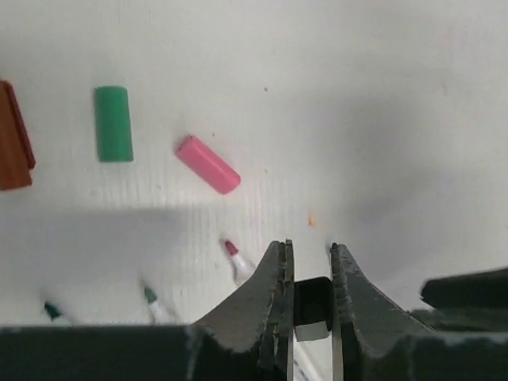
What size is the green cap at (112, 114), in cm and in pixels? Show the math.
Actual size: about 3.0 cm
Edge pixels: (110, 87), (116, 161)
Size in the image = sqrt((116 - 110)^2 + (161 - 87)^2) = 74 px
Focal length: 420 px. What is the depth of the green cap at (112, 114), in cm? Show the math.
Depth = focal length * actual size / size in the image = 420 * 3.0 / 74 = 17.0 cm
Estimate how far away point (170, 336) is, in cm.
3.9
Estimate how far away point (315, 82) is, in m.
0.239
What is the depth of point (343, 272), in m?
0.111
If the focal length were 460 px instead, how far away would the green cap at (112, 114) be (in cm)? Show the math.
Depth = focal length * actual size / size in the image = 460 * 3.0 / 74 = 18.6 cm
